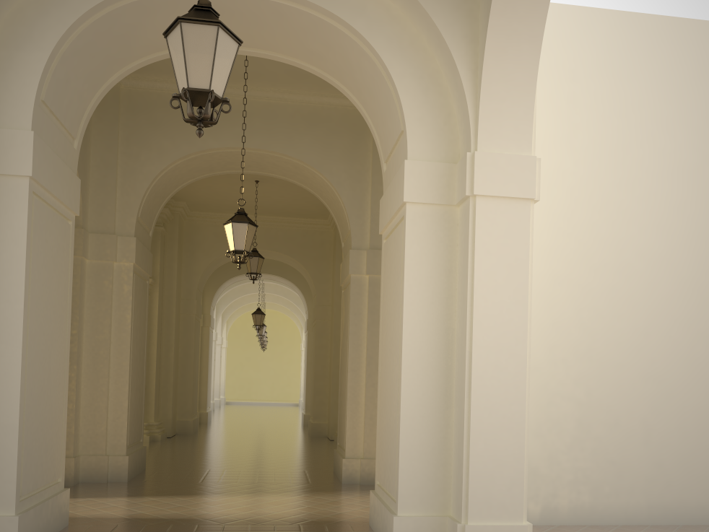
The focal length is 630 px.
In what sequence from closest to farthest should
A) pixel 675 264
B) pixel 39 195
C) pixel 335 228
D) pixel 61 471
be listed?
pixel 39 195 → pixel 61 471 → pixel 675 264 → pixel 335 228

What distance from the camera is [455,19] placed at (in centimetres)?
657

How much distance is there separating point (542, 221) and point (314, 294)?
12357mm

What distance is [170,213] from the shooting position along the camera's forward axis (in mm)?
17623

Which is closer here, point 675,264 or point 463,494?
point 463,494

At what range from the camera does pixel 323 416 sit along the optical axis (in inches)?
739

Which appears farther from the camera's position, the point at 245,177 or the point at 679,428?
the point at 245,177

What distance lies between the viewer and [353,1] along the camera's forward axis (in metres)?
6.86

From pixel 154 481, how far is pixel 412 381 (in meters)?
5.89

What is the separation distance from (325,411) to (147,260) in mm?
9013

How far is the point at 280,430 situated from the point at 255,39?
1520cm

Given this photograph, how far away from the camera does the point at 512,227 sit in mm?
6251

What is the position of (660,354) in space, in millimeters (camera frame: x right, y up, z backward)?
(3995, -1151, -8149)

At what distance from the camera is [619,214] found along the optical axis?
8.40 metres

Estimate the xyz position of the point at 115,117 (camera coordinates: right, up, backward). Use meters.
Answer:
(-3.89, 2.38, -10.80)

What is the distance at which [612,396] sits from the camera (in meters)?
7.97

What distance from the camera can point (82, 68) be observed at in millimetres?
7041

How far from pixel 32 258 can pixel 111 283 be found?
427 centimetres

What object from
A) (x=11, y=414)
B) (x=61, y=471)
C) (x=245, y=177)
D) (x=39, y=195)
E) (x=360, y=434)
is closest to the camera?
(x=11, y=414)

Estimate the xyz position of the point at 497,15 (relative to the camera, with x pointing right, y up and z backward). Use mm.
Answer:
(1330, 2291, -6297)

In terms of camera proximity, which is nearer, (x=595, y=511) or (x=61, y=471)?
(x=61, y=471)

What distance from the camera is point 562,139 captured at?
8464mm

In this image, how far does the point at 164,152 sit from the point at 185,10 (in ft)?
13.4
